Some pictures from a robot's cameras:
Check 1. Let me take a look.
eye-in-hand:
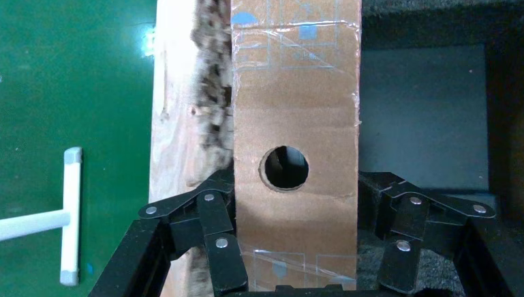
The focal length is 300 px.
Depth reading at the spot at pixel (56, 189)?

About 17.1 in from the camera.

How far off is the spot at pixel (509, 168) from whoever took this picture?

The spot at pixel (509, 168) sits about 11.6 in away.

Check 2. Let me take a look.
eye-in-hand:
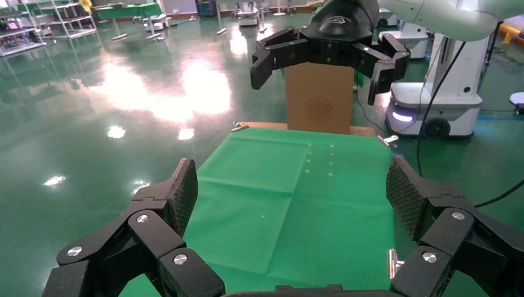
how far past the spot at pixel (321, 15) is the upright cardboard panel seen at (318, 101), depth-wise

Looks like 63.3 in.

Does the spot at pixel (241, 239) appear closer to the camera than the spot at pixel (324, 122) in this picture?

yes

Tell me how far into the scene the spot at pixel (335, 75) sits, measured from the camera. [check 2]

Its depth is about 72.1 in.

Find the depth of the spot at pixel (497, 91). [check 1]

11.6 in or so.

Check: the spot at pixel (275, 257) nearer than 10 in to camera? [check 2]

no

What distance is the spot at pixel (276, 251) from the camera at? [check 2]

About 26.5 in from the camera.

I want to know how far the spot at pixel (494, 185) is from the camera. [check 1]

It's about 11.9 in away.

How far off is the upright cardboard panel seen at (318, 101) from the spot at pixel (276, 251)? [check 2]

56.5 in or so.

